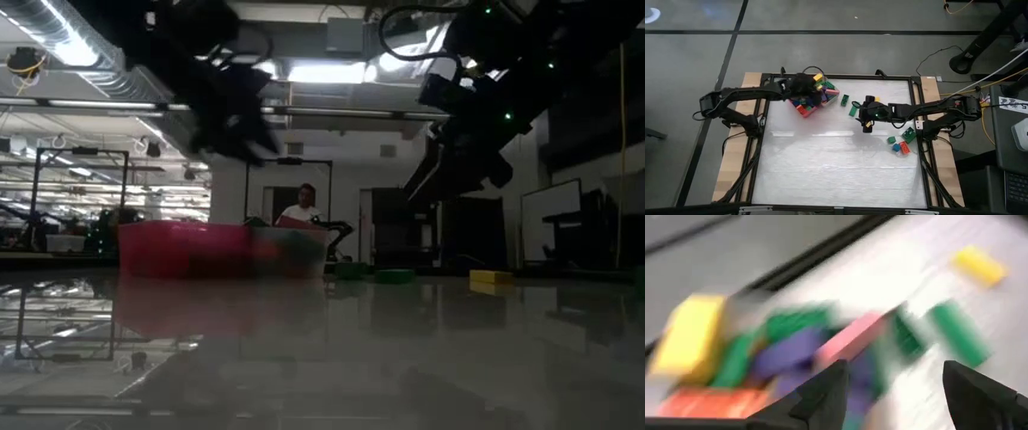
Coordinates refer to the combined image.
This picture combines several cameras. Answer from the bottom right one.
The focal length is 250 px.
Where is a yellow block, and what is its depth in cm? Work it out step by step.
Pixel: (978, 265)
Edges: (957, 252), (1000, 281)
Apparent size = √((1000 - 957)² + (281 - 252)²) = 52 px
True size ≈ 8.1 cm
Depth = focal length × true size / apparent size = 250 × 8.1 / 52 = 38.9 cm
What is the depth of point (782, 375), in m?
0.202
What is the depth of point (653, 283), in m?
1.242
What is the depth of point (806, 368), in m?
0.207
